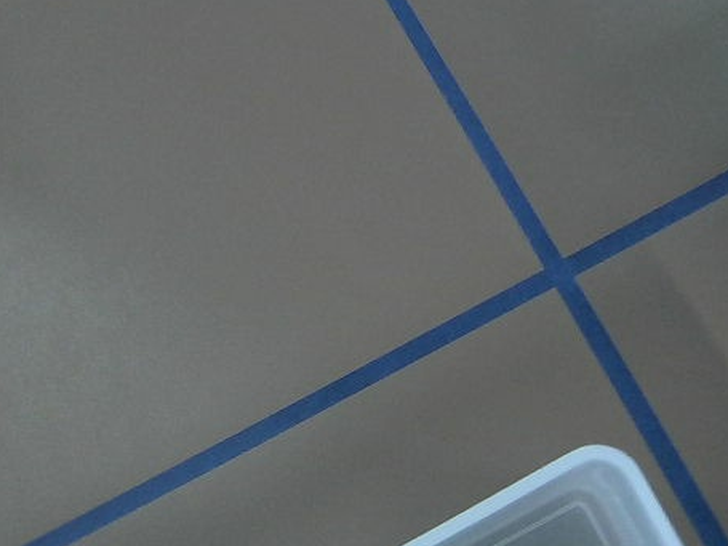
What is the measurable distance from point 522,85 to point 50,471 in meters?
0.306

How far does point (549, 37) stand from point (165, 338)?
9.91 inches

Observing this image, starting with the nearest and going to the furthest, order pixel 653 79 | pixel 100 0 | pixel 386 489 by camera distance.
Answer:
pixel 386 489, pixel 653 79, pixel 100 0

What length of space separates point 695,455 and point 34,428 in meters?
0.316

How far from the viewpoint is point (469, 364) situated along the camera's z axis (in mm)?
345

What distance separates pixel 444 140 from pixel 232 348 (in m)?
0.150

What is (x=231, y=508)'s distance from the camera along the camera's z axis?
0.353 m

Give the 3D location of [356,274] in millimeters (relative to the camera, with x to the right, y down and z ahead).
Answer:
(-4, 1, 370)

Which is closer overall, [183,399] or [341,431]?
[341,431]

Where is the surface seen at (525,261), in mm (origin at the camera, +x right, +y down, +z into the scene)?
(77, -5, 352)

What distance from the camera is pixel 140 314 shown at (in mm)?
392

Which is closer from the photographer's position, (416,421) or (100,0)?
(416,421)

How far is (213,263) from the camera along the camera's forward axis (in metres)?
0.390

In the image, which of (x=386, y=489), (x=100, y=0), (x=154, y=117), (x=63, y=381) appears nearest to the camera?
(x=386, y=489)

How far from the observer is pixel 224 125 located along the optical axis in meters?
0.412

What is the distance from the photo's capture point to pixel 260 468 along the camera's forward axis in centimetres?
35.5

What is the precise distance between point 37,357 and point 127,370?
2.07 inches

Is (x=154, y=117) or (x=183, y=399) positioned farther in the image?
(x=154, y=117)

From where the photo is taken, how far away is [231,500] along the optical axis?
1.162ft

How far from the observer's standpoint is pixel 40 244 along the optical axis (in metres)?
0.419

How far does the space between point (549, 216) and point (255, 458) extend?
18.1cm

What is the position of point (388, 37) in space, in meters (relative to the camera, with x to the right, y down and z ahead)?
(0.013, -0.129, 0.403)

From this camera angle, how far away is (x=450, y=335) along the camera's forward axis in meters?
0.351
